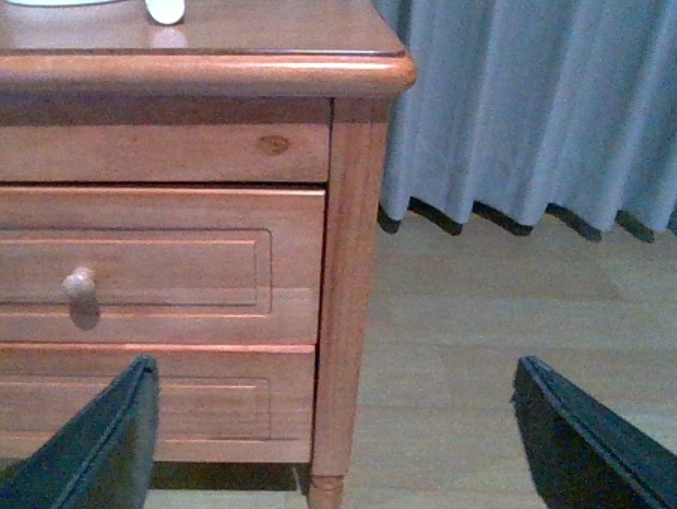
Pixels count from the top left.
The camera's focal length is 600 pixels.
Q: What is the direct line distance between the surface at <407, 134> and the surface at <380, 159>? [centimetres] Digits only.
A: 65.3
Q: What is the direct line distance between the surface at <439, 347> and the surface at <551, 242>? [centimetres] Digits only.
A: 39.4
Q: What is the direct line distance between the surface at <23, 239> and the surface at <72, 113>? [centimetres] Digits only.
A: 11.7
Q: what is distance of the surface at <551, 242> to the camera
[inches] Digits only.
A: 45.8
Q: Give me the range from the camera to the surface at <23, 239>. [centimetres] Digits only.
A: 44.2
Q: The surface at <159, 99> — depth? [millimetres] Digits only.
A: 391
